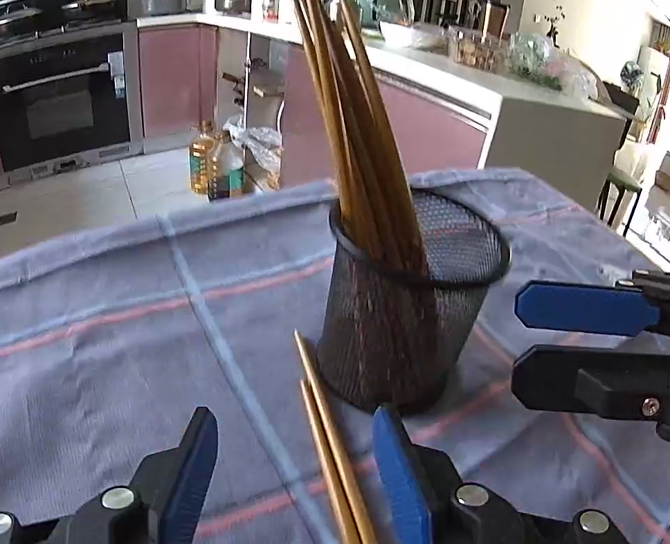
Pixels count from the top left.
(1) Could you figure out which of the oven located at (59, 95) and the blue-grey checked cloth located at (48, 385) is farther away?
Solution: It would be the oven.
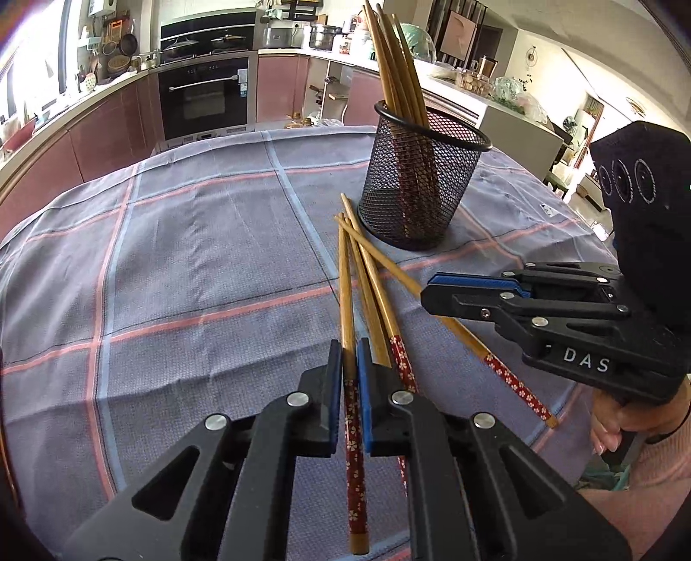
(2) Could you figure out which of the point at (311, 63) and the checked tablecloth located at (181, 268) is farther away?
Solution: It would be the point at (311, 63).
